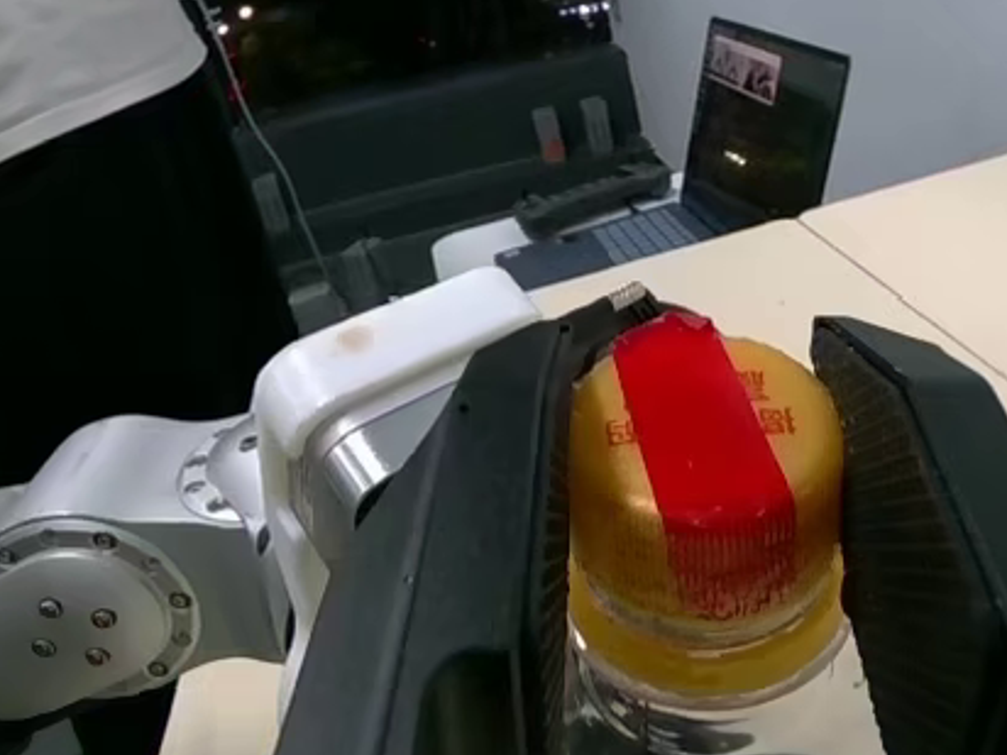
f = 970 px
<question>How wide does the hand have to open to take the red label @ (719, 485)?</question>
<answer>1.1 cm</answer>
<question>Quick one: depth of the yellow cap @ (702, 431)?
(1) 8.7 cm (2) 32.6 cm (3) 16.8 cm (4) 63.2 cm</question>
<answer>(1)</answer>
<question>Give an estimate of the overall length of the red label @ (719, 485).
(1) 3.0 cm (2) 6.5 cm</question>
<answer>(1)</answer>
<question>How far away does the red label @ (719, 485) sit from the point where this was shot?
(1) 16.5 cm (2) 4.0 cm (3) 8.1 cm (4) 33.5 cm</question>
<answer>(3)</answer>
